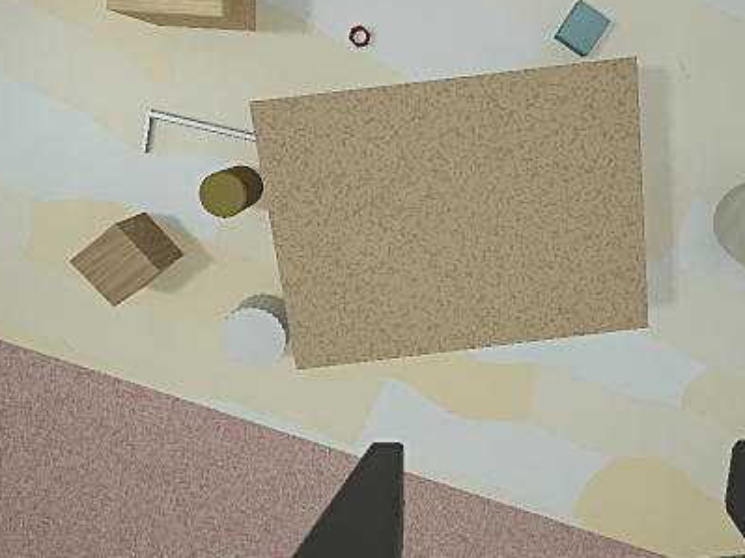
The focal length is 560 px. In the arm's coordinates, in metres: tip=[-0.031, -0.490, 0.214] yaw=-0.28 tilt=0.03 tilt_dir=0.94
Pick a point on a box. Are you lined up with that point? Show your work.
Box: pixel (456, 211)
Where the gripper would land: (464, 219)
Gap right in the image ≈ -0.006 m
Gap up in the image ≈ 0.005 m
Image right, in the arm's axes = (cos(yaw), sin(yaw)) = (cos(-0.28), sin(-0.28)) = (0.961, -0.276)
Image up, in the arm's axes = (-sin(yaw), cos(yaw)) = (0.276, 0.961)
Move = gap right · image right + gap up · image up = -0.006 · (0.961, -0.276) + 0.005 · (0.276, 0.961) = (-0.004, 0.006) m
Target = tip + move = (-0.031, -0.490) + (-0.004, 0.006) = (-0.035, -0.484) m
Length of the move = √((-0.004)² + 0.006²) = 0.007 m
Lined up (within 0.02 m)? 0.007 < 0.02, so yes
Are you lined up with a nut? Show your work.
Nut: pixel (353, 32)
Where the gripper would land: (464, 219)
Gap right in the image ≈ -0.072 m
Gap up in the image ≈ 0.116 m
Image right, in the arm's axes = (cos(yaw), sin(yaw)) = (cos(-0.28), sin(-0.28)) = (0.961, -0.276)
Image up, in the arm's axes = (-sin(yaw), cos(yaw)) = (0.276, 0.961)
Move = gap right · image right + gap up · image up = -0.072 · (0.961, -0.276) + 0.116 · (0.276, 0.961) = (-0.037, 0.131) m
Target = tip + move = (-0.031, -0.490) + (-0.037, 0.131) = (-0.068, -0.359) m
Length of the move = √((-0.037)² + 0.131²) = 0.136 m
Lined up (within 0.02 m)? 0.136 ≥ 0.02, so no
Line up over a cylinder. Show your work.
Cylinder: pixel (230, 191)
Where the gripper would land: (464, 219)
Gap right in the image ≈ -0.149 m
Gap up in the image ≈ 0.013 m
Image right, in the arm's axes = (cos(yaw), sin(yaw)) = (cos(-0.28), sin(-0.28)) = (0.961, -0.276)
Image up, in the arm's axes = (-sin(yaw), cos(yaw)) = (0.276, 0.961)
Move = gap right · image right + gap up · image up = -0.149 · (0.961, -0.276) + 0.013 · (0.276, 0.961) = (-0.140, 0.054) m
Target = tip + move = (-0.031, -0.490) + (-0.140, 0.054) = (-0.171, -0.436) m
Length of the move = √((-0.140)² + 0.054²) = 0.150 m
Lined up already (within 0.02 m)? 0.150 ≥ 0.02, so no
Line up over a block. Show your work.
Block: pixel (581, 28)
Where the gripper would land: (464, 219)
Gap right in the image ≈ 0.080 m
Gap up in the image ≈ 0.118 m
Image right, in the arm's axes = (cos(yaw), sin(yaw)) = (cos(-0.28), sin(-0.28)) = (0.961, -0.276)
Image up, in the arm's axes = (-sin(yaw), cos(yaw)) = (0.276, 0.961)
Move = gap right · image right + gap up · image up = 0.080 · (0.961, -0.276) + 0.118 · (0.276, 0.961) = (0.109, 0.091) m
Target = tip + move = (-0.031, -0.490) + (0.109, 0.091) = (0.078, -0.399) m
Length of the move = √(0.109² + 0.091²) = 0.142 m
Lined up already (within 0.02 m)? 0.142 ≥ 0.02, so no
